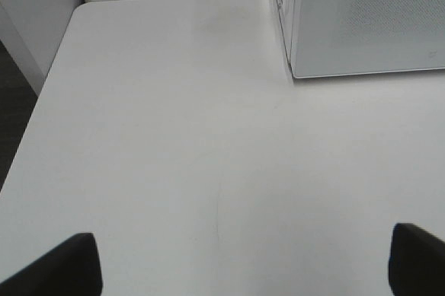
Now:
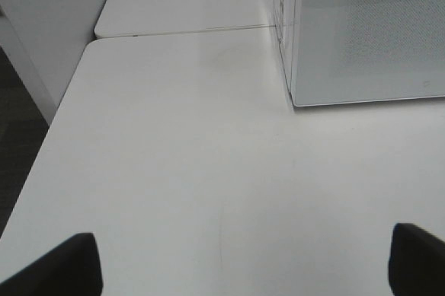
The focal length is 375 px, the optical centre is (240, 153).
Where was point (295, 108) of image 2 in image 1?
[294, 80]
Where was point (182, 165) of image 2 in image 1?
[177, 140]
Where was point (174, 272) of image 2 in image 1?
[171, 250]
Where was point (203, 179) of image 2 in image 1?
[199, 154]
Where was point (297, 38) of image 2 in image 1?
[299, 5]
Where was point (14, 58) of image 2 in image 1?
out of view
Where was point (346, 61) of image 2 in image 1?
[350, 30]
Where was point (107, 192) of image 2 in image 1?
[100, 168]
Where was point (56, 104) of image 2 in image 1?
[43, 73]
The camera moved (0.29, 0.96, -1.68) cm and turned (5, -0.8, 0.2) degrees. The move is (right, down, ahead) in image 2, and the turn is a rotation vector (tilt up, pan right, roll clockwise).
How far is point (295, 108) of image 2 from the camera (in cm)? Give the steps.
Match in image 1: (294, 80)
Lens distortion: small
Without the rotation = (294, 80) rotated by (-5, 0.8, -0.2) degrees = (298, 113)
Disparity in y = 113 - 108 = 5 px, too small to triangulate
Depth: about 56.2 cm
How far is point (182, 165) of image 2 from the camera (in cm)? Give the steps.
Match in image 1: (177, 140)
Lens distortion: small
Without the rotation = (177, 140) rotated by (-5, 0.8, -0.2) degrees = (182, 173)
Disparity in y = 173 - 165 = 8 px, too small to triangulate
Depth: about 49.6 cm
